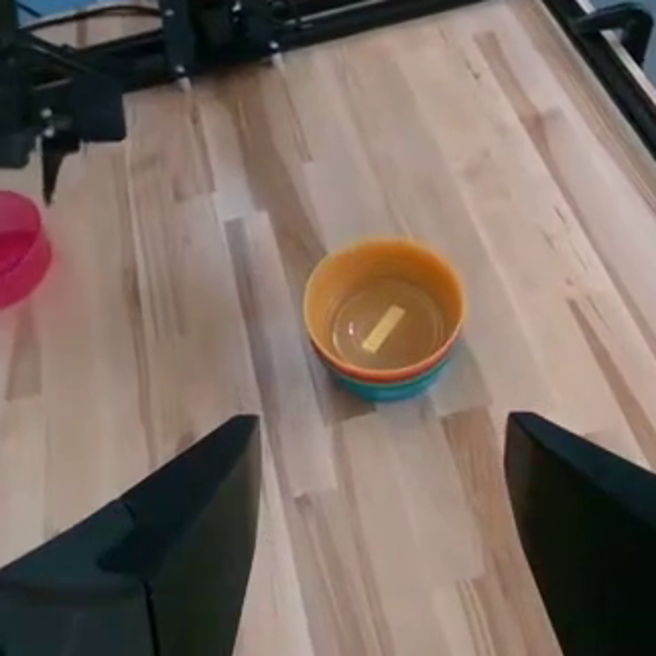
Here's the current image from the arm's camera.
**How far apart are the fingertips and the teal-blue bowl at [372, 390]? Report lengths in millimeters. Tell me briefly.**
Distance from the fingertips to the teal-blue bowl: 407 mm.

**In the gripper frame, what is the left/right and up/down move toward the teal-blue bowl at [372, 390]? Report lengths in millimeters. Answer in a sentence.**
Move the gripper 22 mm right and 171 mm down.

